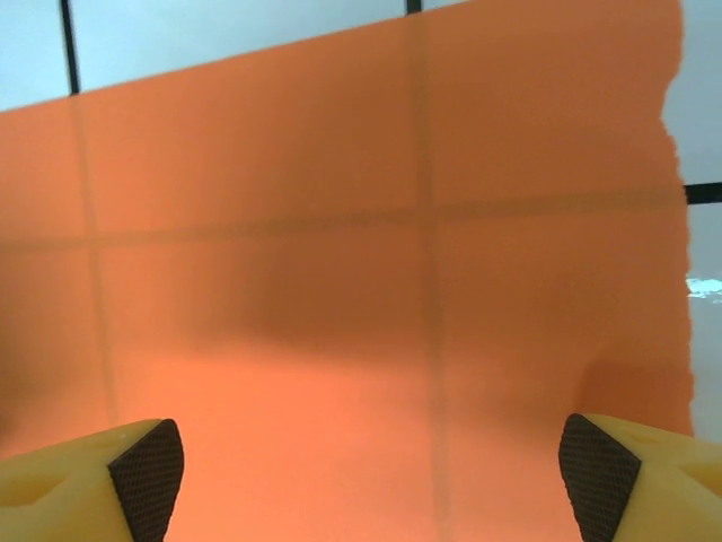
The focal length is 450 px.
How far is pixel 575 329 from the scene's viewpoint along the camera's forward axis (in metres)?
0.097

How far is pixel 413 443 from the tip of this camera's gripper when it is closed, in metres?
0.022

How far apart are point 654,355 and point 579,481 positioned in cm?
3.1

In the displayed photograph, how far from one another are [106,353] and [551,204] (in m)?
0.131

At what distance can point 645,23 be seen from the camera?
0.087 meters

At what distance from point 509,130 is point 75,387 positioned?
0.482ft

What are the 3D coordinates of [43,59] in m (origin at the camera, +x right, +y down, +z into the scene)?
(-0.094, -0.064, 0.130)

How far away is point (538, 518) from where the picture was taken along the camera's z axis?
0.104m

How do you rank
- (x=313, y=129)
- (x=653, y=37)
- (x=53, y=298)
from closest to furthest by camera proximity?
1. (x=653, y=37)
2. (x=313, y=129)
3. (x=53, y=298)

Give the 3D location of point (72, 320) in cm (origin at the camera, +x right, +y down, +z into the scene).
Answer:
(-9.0, 1.4, 13.8)

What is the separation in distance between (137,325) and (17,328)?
0.160ft

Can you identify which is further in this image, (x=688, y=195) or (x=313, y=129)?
(x=313, y=129)

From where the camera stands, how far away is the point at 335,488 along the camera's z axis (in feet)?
0.387

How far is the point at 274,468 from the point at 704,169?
0.404ft

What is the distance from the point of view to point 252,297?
0.119 metres

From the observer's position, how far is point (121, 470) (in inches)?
2.88

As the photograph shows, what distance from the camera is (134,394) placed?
134 mm

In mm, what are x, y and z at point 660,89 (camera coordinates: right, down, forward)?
(60, -37, 88)

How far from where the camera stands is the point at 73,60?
12.7 cm

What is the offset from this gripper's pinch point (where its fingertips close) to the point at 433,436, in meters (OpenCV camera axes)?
(0.016, 0.005, 0.016)

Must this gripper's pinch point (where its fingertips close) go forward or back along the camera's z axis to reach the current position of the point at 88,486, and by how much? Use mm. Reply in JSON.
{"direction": "back", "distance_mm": 28}

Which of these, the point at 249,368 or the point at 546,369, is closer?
the point at 546,369

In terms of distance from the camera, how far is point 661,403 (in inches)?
3.69

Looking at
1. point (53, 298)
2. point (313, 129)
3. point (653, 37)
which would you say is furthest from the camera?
point (53, 298)

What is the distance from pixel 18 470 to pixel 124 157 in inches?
3.39

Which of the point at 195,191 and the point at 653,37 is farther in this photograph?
the point at 195,191

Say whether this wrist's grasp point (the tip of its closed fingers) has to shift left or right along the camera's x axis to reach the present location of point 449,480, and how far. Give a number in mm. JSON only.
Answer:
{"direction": "right", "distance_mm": 20}
